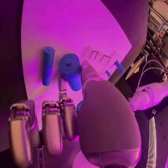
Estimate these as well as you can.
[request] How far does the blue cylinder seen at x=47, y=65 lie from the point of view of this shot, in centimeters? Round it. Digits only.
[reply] 9
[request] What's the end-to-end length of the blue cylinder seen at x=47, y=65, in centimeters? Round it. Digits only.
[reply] 5
